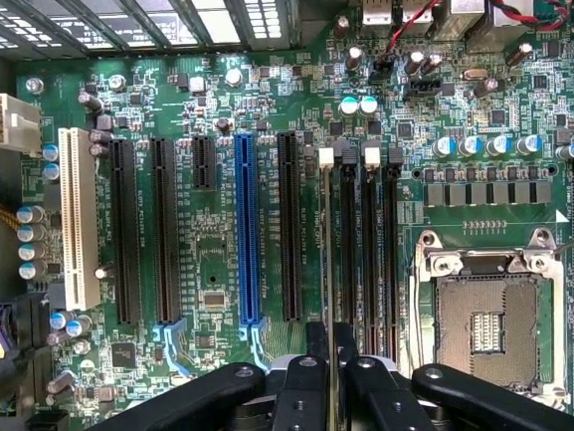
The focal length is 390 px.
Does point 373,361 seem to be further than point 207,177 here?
No

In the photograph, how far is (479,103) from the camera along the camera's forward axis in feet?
0.622

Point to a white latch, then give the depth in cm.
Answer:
(327, 158), 17.6 cm

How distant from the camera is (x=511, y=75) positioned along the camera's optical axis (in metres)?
0.189

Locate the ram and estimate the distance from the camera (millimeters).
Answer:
(327,250), 188 millimeters

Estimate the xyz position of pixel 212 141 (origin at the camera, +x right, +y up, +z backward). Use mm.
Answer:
(-36, 36, -192)

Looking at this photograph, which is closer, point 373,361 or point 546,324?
point 373,361

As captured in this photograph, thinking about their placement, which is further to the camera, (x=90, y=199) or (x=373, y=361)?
(x=90, y=199)

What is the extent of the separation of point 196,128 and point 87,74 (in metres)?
0.062

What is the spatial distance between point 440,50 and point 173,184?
0.481 feet

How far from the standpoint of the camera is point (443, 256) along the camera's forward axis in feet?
0.612

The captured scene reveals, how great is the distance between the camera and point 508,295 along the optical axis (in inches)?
7.36

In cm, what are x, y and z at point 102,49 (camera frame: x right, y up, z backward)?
(-8.9, 8.1, -19.3)

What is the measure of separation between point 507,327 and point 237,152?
0.516ft

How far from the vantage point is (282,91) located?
0.195 m

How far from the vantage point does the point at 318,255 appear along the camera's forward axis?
19.3 centimetres

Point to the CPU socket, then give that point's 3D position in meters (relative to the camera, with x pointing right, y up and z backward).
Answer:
(487, 314), at (0.099, -0.049, -0.188)

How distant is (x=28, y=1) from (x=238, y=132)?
0.311ft

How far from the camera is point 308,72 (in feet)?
0.636

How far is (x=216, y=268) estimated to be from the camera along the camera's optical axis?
0.197 metres
